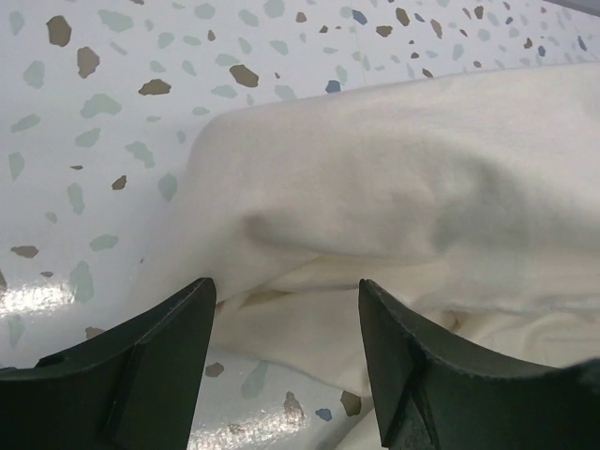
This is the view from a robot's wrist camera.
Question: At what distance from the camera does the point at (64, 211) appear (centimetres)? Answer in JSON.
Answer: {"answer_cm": 19.7}

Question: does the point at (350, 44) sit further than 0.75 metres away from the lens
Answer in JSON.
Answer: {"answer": false}

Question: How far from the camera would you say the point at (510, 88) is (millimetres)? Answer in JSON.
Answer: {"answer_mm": 131}

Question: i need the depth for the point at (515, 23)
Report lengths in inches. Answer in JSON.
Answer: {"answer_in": 16.0}

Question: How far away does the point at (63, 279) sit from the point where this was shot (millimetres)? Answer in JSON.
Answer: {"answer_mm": 190}

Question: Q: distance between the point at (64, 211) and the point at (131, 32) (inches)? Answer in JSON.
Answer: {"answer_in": 4.9}

